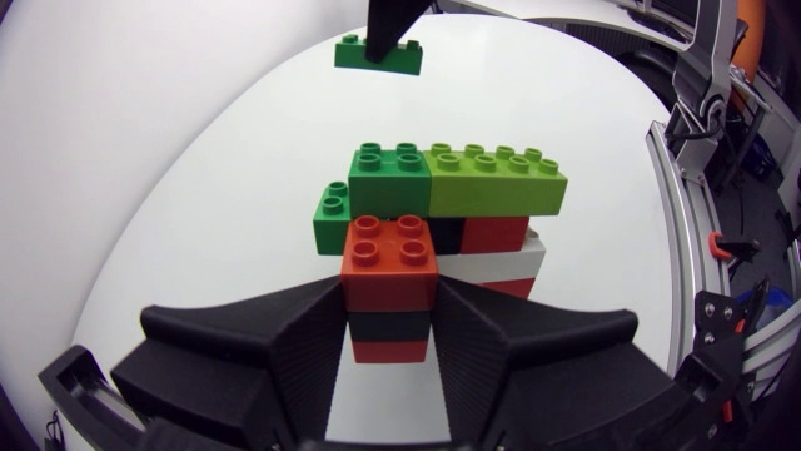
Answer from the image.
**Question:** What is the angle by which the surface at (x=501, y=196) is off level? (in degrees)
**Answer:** 62 degrees

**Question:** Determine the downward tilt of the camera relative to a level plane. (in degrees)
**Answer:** 55 degrees

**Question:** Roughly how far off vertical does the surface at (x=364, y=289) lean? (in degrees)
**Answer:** 32 degrees

